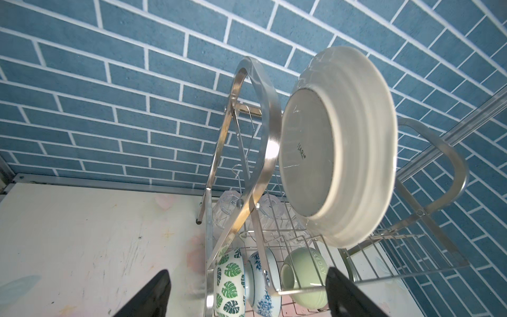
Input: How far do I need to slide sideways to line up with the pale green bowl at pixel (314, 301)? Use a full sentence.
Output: The lateral move that lines the hand up with the pale green bowl at pixel (314, 301) is 13.8 cm to the right.
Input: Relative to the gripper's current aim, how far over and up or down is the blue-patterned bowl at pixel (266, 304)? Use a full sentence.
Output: The in-plane displacement between the gripper axis and the blue-patterned bowl at pixel (266, 304) amounts to 3.7 cm to the right and 24.0 cm down.
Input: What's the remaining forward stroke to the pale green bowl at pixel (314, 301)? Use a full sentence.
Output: To be level with the pale green bowl at pixel (314, 301), the gripper must still advance 14.7 cm.
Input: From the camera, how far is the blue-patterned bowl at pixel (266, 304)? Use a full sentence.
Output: In this image, the depth of the blue-patterned bowl at pixel (266, 304) is roughly 30.8 cm.
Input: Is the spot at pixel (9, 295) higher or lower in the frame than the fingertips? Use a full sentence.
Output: The spot at pixel (9, 295) is lower in the frame.
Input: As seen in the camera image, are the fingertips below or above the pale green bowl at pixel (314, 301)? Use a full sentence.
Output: In the camera image, the fingertips are above the pale green bowl at pixel (314, 301).
